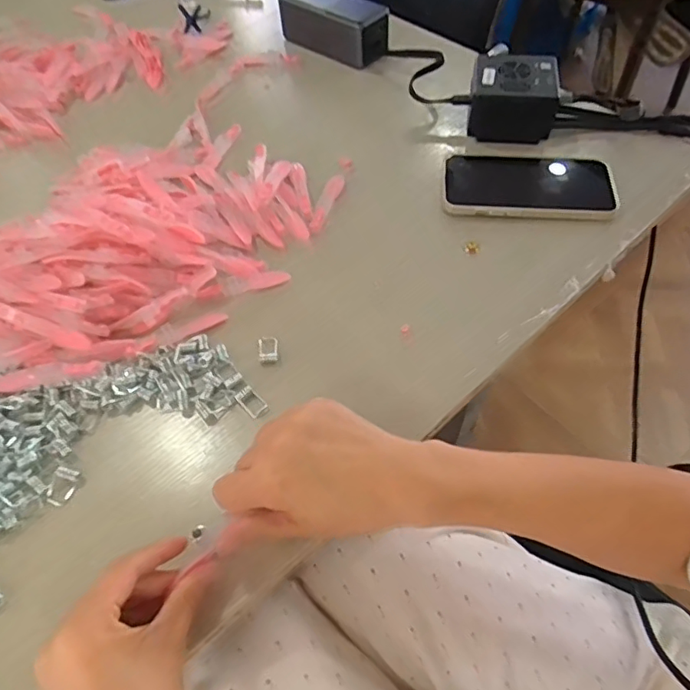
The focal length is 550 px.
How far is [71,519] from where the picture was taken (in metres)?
0.351

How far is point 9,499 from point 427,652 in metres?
0.289

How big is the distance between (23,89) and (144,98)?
126mm

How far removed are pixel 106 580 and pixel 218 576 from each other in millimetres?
65

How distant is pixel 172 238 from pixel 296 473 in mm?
235

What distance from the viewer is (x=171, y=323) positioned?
1.363 feet

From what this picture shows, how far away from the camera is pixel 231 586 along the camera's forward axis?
317mm

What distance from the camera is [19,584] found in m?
0.328

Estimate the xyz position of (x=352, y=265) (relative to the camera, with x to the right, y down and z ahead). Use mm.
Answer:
(6, -66, 460)

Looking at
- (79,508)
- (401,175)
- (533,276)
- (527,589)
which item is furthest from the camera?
(401,175)

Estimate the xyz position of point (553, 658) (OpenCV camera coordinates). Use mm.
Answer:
(138, 208, 365)

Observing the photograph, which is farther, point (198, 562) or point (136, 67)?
point (136, 67)

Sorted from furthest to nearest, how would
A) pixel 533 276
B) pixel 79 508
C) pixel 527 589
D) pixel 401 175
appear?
pixel 401 175 → pixel 533 276 → pixel 527 589 → pixel 79 508

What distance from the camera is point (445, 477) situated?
11.94 inches

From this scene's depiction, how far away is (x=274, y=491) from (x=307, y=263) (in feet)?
0.713

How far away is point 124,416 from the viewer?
1.263 feet

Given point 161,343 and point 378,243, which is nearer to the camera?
point 161,343

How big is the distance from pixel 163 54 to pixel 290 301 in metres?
0.399

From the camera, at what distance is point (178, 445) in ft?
1.237

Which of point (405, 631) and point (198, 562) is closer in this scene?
point (198, 562)

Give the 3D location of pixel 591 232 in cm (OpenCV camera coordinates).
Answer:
(20.3, -9.2, 45.3)

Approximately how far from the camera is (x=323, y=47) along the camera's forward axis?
2.017 ft

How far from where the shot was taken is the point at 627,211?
45.6 cm
